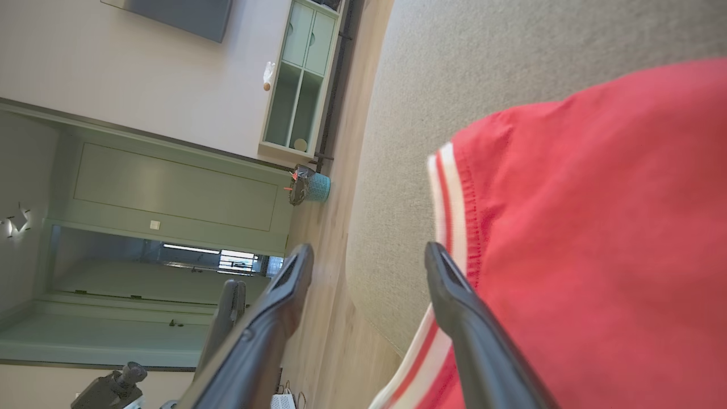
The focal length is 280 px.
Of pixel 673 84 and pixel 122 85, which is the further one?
pixel 122 85

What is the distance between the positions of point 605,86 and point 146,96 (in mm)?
2599

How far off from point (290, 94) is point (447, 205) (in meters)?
2.171

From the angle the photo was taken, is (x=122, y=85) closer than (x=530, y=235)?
No

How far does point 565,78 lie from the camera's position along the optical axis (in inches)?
4.66

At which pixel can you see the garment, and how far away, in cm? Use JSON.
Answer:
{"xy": [597, 228], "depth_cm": 10.1}

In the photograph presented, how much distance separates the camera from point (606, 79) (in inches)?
4.08

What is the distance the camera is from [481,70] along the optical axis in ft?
0.543

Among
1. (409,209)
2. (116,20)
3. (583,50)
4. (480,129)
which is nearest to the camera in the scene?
(583,50)

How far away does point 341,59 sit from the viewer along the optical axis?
6.216ft

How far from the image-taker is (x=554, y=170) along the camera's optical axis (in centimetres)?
11.7

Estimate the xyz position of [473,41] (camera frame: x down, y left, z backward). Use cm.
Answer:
(-10.4, -7.0, -17.7)

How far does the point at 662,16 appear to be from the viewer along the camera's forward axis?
90mm

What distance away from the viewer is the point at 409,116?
23.4 cm

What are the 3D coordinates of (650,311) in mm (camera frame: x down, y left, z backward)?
(34, -90, -85)

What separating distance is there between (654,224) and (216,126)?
2.443m

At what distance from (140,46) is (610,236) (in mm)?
2702

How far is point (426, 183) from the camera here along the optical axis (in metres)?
0.199
